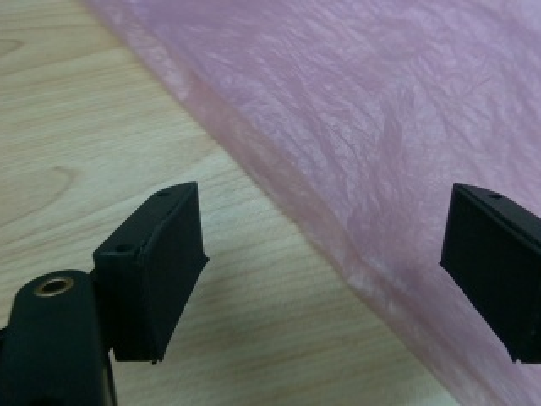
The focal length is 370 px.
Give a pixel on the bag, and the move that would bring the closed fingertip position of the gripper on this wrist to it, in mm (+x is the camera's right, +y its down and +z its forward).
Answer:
(408,109), offset (36, -38, 27)

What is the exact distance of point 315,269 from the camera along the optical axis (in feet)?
0.385

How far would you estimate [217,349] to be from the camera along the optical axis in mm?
110

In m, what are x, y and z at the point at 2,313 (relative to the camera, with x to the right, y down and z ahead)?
(-0.082, 0.034, 0.117)

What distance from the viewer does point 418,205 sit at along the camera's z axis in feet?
0.407

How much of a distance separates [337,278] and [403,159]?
0.050 metres

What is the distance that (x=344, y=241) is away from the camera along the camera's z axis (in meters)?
0.120

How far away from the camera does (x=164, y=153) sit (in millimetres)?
132

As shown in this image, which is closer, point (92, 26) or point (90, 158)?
point (90, 158)

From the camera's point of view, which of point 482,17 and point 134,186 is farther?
point 482,17

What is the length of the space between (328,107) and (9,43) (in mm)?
130

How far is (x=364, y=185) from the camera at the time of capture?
126 mm

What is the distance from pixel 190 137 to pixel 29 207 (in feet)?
0.187

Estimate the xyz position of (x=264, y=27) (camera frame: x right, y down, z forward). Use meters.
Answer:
(-0.002, -0.073, 0.152)

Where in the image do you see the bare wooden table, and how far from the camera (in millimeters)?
(44, 153), 133 millimeters

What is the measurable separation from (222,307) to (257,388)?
2.6 centimetres

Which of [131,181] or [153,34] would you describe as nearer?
[131,181]

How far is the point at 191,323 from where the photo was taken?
113mm

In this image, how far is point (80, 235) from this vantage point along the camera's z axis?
0.400ft
